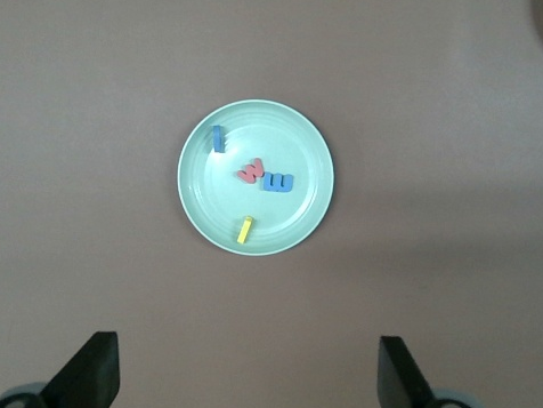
Estimate the true distance between the surface at (531, 405) and the surface at (445, 145).
Options: 4 in | 8 in | 15 in
15 in
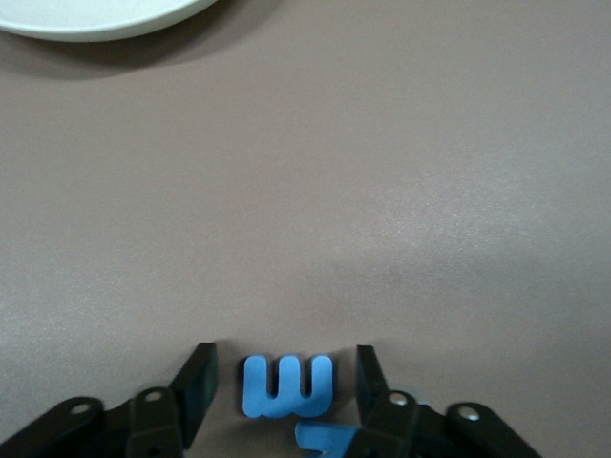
Estimate the true distance between the surface at (435, 48) and the surface at (367, 268).
Options: 5 in | 3 in
5 in
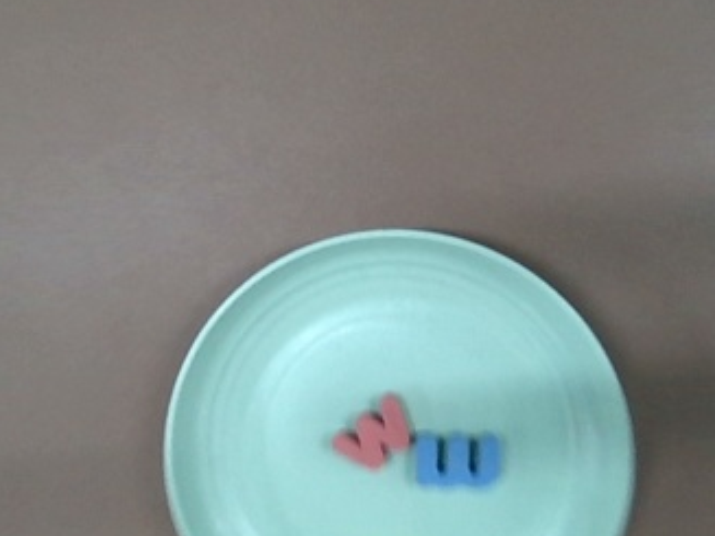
Estimate the true distance between the surface at (604, 351) and the surface at (186, 394).
Options: 3 in | 7 in | 5 in | 4 in
7 in
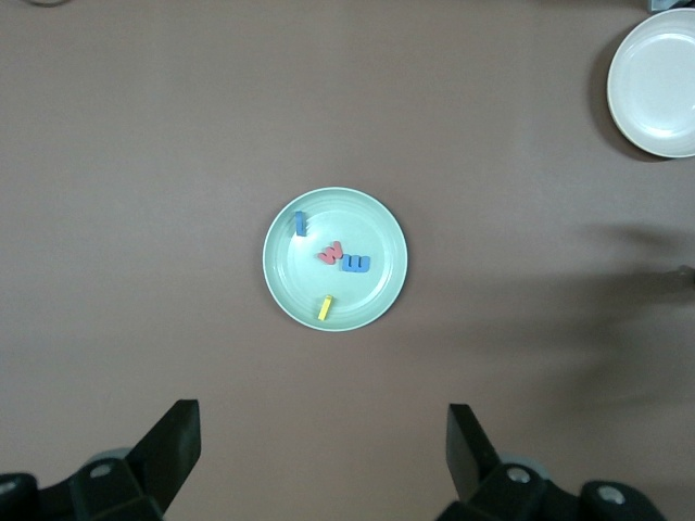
Estimate the true distance between the surface at (434, 450) and the surface at (149, 212).
Options: 44 in | 21 in
21 in
